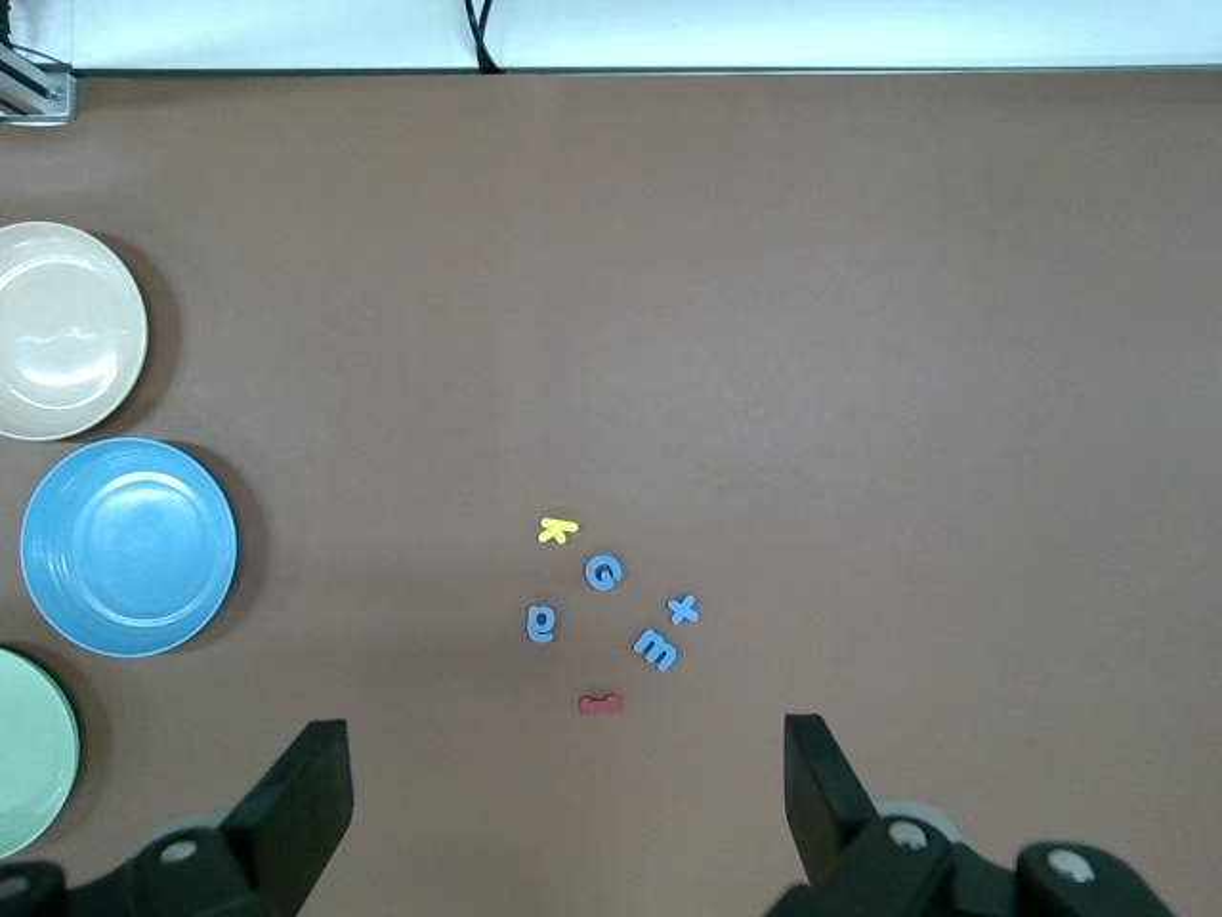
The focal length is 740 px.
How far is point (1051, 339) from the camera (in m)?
0.66
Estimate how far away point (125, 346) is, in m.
0.68
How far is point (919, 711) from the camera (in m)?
0.67
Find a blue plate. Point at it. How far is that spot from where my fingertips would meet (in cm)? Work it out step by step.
Where the fingertips would meet: at (566, 730), depth ≈ 16.4 cm
Blue plate: at (128, 533), depth ≈ 68.1 cm
Forward = object depth - fingertip depth = 68.1 - 16.4 = 51.7 cm
Right of the fingertips ≈ -44.1 cm
Down from the fingertips ≈ 0.8 cm
Total distance = √(forward² + right² + down²) = √(51.7² + (-44.1)² + 0.8²) = 68.0 cm
